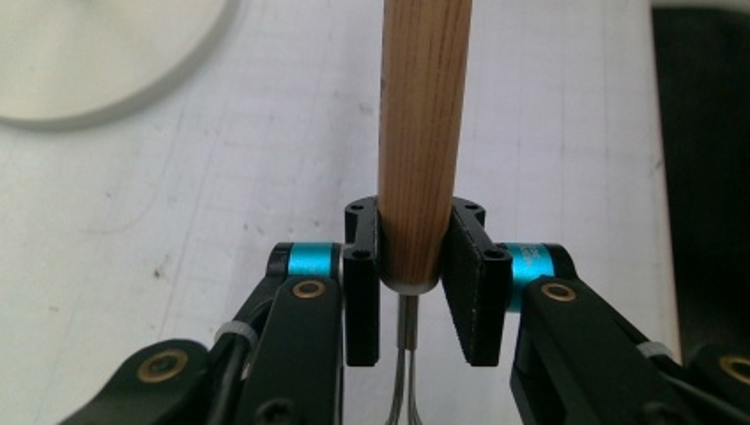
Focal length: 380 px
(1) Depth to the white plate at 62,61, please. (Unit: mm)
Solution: roughly 234 mm
